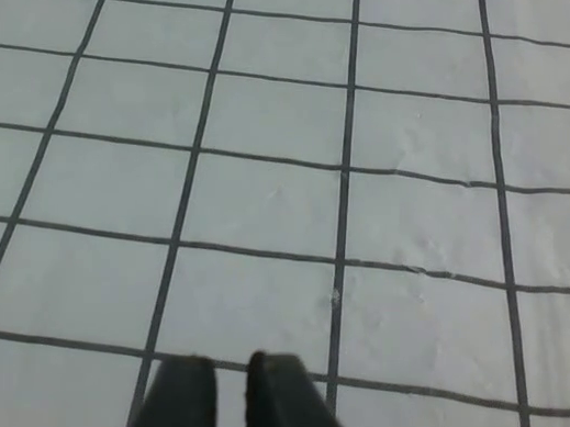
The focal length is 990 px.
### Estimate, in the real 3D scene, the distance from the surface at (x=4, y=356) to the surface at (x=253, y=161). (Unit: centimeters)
10.3 cm.

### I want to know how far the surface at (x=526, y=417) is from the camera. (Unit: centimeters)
26.4 cm.

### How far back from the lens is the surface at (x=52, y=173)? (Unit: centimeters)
30.8 cm.

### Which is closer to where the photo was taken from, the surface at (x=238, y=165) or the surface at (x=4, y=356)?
The surface at (x=4, y=356).

